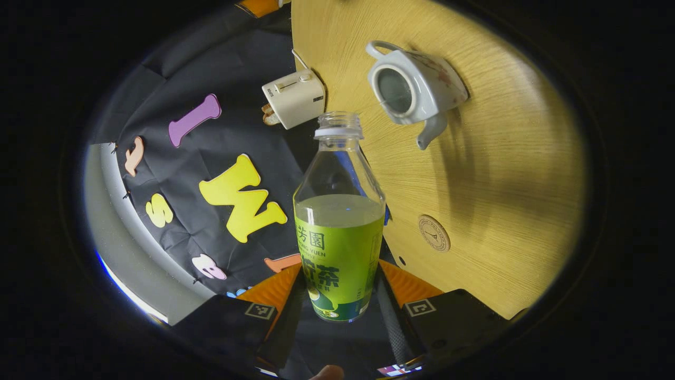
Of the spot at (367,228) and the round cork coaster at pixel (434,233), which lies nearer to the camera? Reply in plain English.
Between the spot at (367,228) and the round cork coaster at pixel (434,233), the one more in the foreground is the spot at (367,228).
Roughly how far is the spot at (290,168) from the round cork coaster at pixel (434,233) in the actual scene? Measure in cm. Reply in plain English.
The direct distance between the spot at (290,168) and the round cork coaster at pixel (434,233) works out to 53.5 centimeters.
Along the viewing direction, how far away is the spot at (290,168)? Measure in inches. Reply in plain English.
From the viewpoint of this photo, the spot at (290,168) is 24.2 inches away.
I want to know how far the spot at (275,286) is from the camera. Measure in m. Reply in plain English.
The spot at (275,286) lies at roughly 0.093 meters from the camera.
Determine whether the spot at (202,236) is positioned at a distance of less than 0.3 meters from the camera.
no
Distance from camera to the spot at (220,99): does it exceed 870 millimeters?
no
